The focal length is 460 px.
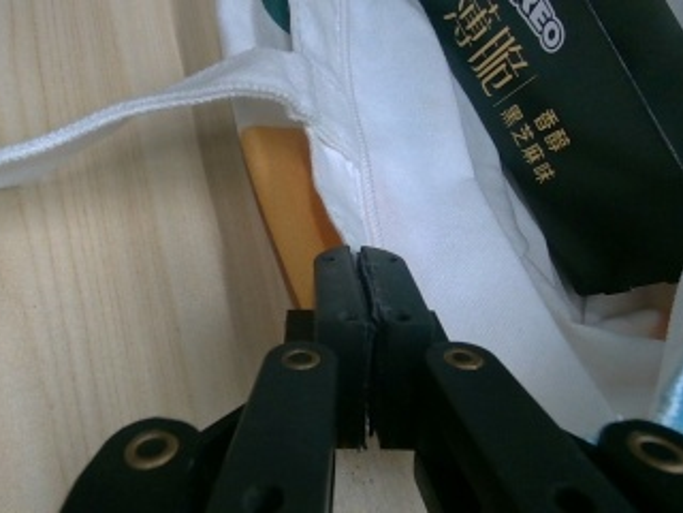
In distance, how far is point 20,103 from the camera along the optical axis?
121 mm

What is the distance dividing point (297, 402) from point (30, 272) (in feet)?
0.295

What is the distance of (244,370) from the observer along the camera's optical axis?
12.9cm

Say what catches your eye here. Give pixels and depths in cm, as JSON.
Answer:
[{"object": "white fabric", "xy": [419, 193], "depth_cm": 15.0}, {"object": "black box", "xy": [592, 129], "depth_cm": 15.8}]

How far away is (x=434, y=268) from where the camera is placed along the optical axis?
0.127 m

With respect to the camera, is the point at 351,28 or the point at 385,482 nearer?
the point at 385,482

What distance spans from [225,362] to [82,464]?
42 mm

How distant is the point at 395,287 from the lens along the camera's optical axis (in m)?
0.087

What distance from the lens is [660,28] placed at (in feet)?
0.543

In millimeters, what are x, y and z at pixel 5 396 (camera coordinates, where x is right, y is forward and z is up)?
(-79, 103, -33)

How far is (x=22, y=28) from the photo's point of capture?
0.413ft

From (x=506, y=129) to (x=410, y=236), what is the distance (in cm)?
8.0

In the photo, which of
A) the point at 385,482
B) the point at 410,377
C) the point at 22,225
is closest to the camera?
the point at 410,377

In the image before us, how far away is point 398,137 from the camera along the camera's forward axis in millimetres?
154

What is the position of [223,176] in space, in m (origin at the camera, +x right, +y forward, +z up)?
(-0.037, 0.142, 0.025)

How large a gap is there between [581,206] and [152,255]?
148mm

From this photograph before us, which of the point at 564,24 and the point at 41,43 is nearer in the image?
the point at 41,43

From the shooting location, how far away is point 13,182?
0.371 ft
